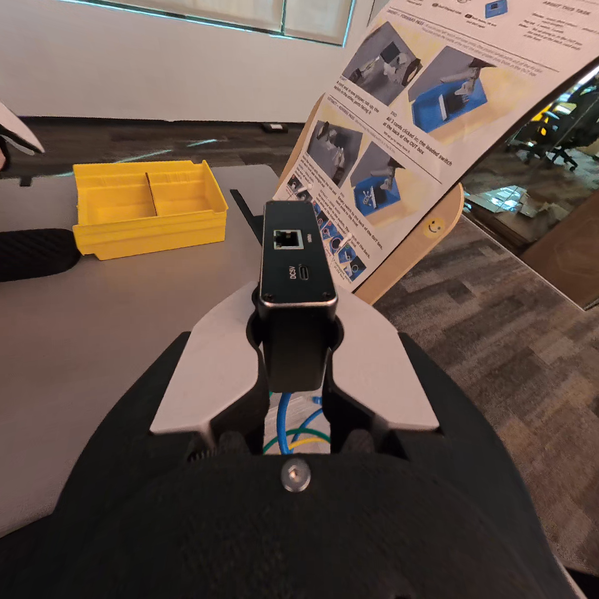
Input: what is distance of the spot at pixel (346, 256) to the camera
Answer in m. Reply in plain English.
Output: The z-distance from the camera to the spot at pixel (346, 256) is 0.40 metres.
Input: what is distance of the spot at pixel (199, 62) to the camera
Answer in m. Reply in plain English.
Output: The z-distance from the camera to the spot at pixel (199, 62) is 2.24 metres.
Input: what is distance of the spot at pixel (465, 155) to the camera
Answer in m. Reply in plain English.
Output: The z-distance from the camera to the spot at pixel (465, 155) is 0.27 metres.
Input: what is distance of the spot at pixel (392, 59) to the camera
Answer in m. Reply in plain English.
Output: The z-distance from the camera to the spot at pixel (392, 59) is 0.34 metres.
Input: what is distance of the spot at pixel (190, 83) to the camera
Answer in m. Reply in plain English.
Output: The z-distance from the camera to the spot at pixel (190, 83) is 2.32 metres.
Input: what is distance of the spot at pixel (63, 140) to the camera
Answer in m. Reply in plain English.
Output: The z-distance from the camera to the spot at pixel (63, 140) is 2.00 metres.
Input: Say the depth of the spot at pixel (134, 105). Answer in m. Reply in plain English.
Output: The range from the camera to the spot at pixel (134, 105) is 2.25 metres.
